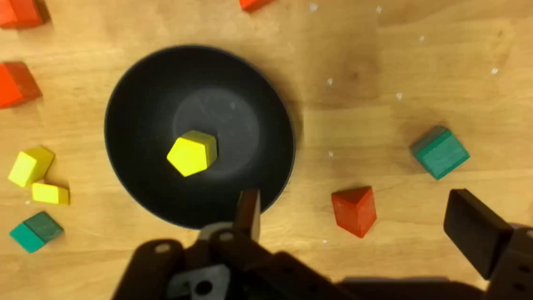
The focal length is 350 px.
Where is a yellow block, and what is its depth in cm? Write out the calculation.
Pixel: (33, 161)
Edges: (20, 185), (41, 146)
Apparent size = √((41 - 20)² + (185 - 146)²) = 44 px
Real size ≈ 4.6 cm
Distance = focal length × real size / apparent size = 350 × 4.6 / 44 = 36.6 cm
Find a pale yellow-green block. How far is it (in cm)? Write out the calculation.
Pixel: (192, 154)
Edges: (176, 169), (210, 135)
Apparent size = √((210 - 176)² + (169 - 135)²) = 48 px
Real size ≈ 4.7 cm
Distance = focal length × real size / apparent size = 350 × 4.7 / 48 = 34.3 cm
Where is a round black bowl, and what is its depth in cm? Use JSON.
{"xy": [192, 89], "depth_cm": 35.2}
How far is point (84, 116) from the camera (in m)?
0.372
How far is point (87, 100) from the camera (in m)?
0.367
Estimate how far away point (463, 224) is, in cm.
14.6
